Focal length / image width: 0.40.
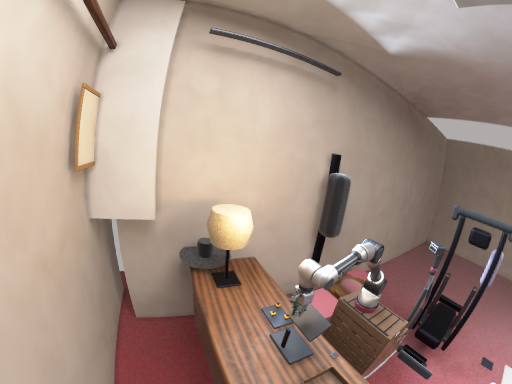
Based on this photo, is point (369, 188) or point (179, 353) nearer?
point (179, 353)

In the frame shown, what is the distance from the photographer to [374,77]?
2158 millimetres

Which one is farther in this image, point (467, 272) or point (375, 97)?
point (467, 272)

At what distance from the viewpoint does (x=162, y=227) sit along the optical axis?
157.1 centimetres

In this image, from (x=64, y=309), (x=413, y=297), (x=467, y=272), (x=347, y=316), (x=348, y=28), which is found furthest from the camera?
(x=467, y=272)

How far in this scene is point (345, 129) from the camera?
2.115 m

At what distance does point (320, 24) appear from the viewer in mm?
1393

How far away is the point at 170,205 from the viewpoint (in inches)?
61.43

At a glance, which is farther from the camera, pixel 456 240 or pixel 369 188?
pixel 369 188

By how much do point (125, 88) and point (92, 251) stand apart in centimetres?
123.6

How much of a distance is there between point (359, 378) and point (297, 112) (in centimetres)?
205.5

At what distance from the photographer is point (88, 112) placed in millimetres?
895

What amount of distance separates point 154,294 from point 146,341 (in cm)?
50.1

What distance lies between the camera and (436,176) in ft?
12.610

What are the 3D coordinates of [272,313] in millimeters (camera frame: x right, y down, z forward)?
(94, 694, 1024)

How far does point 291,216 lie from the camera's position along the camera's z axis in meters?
2.074

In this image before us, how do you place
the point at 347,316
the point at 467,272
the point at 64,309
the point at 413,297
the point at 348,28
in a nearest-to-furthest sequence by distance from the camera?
the point at 64,309 → the point at 347,316 → the point at 348,28 → the point at 413,297 → the point at 467,272

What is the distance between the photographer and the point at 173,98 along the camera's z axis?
1.370 meters

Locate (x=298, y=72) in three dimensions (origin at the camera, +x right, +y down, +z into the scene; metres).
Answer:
(0.412, -1.160, 1.723)

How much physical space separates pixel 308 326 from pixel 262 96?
67.13 inches

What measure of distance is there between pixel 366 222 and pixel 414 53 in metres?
2.336

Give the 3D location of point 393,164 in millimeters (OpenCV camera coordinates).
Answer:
(2169, -434, 2703)

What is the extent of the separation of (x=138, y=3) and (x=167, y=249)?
2081 mm
